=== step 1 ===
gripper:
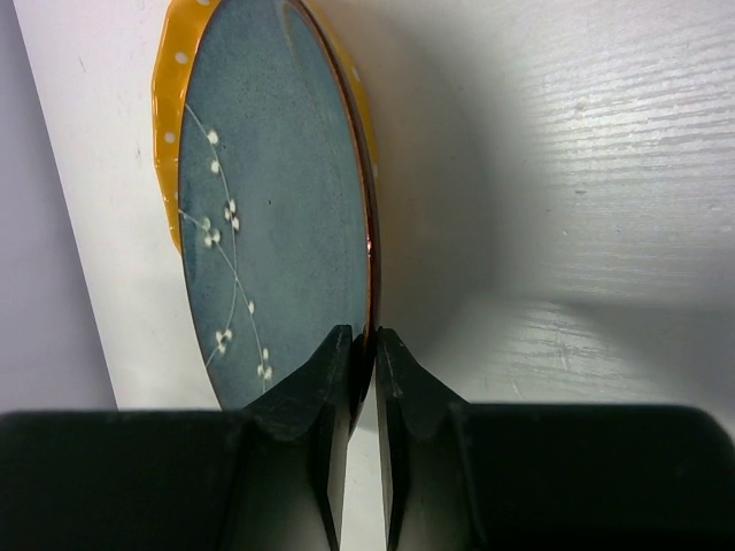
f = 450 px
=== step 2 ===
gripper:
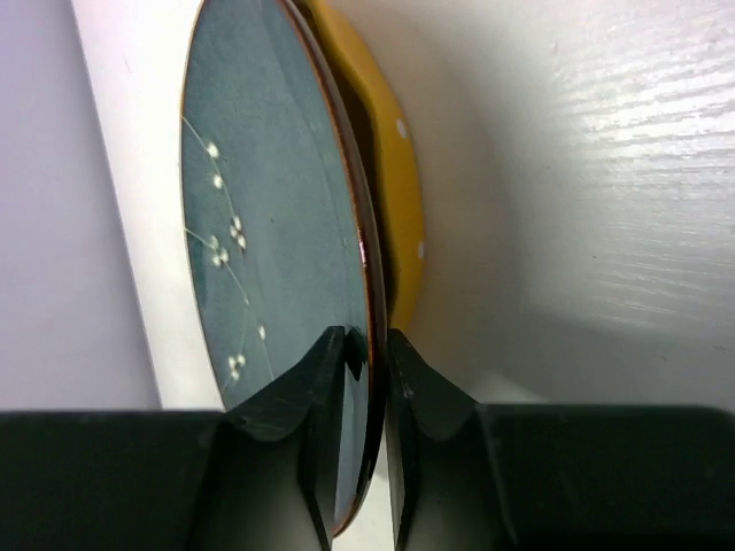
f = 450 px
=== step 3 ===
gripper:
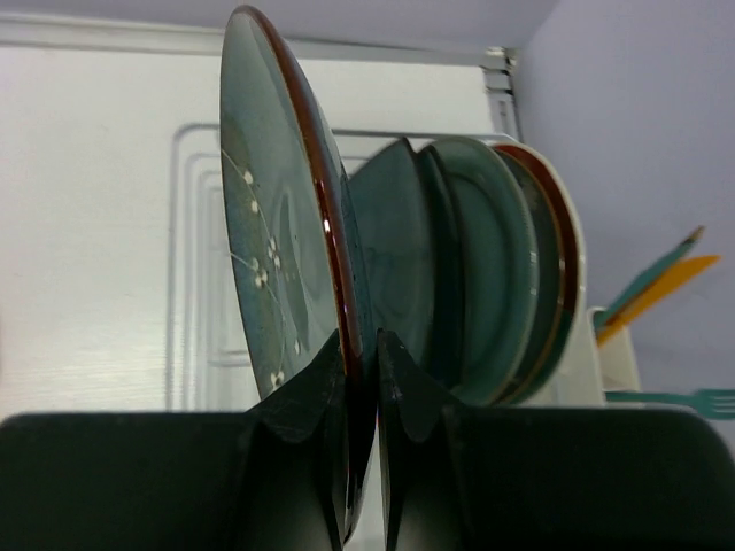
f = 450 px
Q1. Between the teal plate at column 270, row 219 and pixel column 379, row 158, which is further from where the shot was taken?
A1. pixel column 379, row 158

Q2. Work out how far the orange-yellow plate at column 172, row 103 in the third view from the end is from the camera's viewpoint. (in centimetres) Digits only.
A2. 27.8

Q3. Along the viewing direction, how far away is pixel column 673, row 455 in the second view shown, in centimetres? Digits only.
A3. 3.1

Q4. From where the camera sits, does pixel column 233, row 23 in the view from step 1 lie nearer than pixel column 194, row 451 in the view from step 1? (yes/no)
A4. No.

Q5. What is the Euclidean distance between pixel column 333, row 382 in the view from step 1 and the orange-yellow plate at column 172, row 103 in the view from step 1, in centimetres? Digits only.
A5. 24.9

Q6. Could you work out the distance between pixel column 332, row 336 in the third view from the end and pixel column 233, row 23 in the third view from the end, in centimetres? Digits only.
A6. 16.4

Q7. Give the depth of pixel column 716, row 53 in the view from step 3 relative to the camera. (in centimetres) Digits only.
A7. 35.0

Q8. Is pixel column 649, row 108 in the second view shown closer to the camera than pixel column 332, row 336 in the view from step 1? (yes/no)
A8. Yes.

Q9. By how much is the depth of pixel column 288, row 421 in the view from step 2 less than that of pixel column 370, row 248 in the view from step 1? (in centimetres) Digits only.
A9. 5.6

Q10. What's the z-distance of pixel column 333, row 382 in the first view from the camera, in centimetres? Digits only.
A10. 9.6

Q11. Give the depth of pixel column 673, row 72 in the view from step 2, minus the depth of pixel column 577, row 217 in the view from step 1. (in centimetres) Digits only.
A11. -5.2

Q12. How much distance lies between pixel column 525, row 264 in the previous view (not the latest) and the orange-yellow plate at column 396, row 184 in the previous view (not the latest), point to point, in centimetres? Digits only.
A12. 4.6

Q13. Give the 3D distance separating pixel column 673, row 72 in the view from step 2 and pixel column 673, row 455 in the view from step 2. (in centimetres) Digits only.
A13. 9.1

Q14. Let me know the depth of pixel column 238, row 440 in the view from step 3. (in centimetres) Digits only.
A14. 3.6

